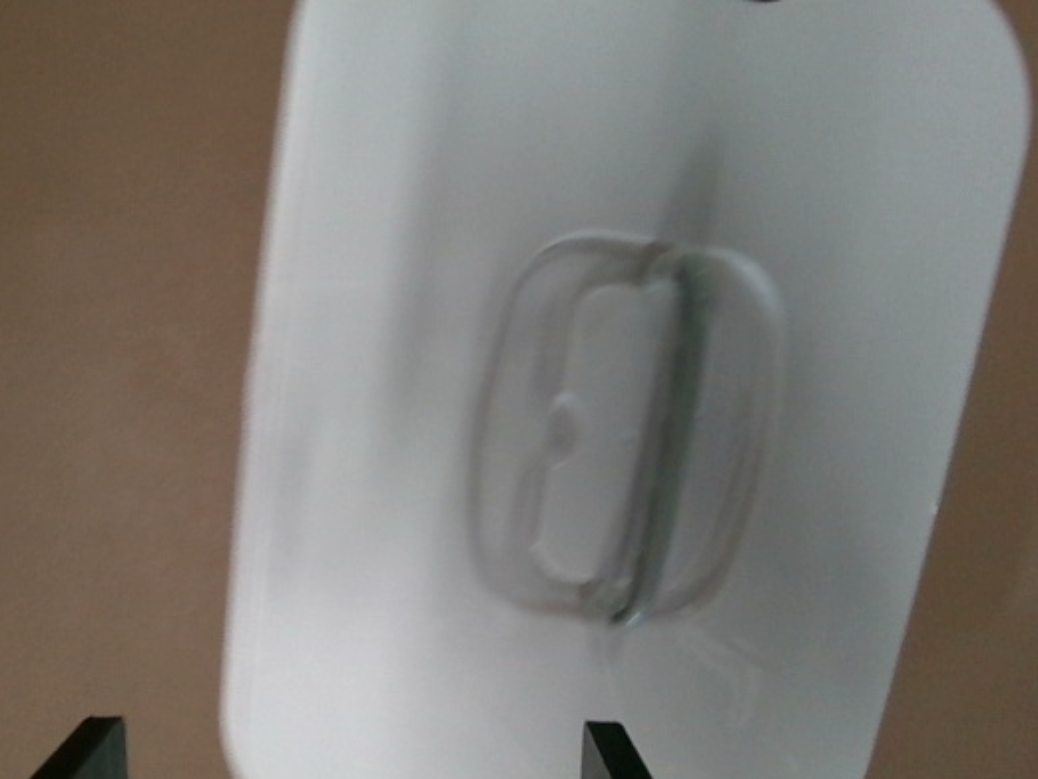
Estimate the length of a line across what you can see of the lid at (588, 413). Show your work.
True size ≈ 23.2 cm
Edge pixels: (247, 371), (949, 458)
Size in the image = √((949 - 247)² + (458 - 371)²) = 707 px
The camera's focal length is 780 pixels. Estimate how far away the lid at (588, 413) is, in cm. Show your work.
Distance = focal length · true size / size in the image = 780 · 23.2 / 707 = 25.6 cm
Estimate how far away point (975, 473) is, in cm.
42.5
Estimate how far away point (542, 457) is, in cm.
25.4
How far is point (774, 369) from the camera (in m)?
0.25
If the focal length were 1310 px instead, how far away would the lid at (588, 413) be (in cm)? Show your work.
Distance = focal length · true size / size in the image = 1310 · 23.2 / 707 = 43.0 cm
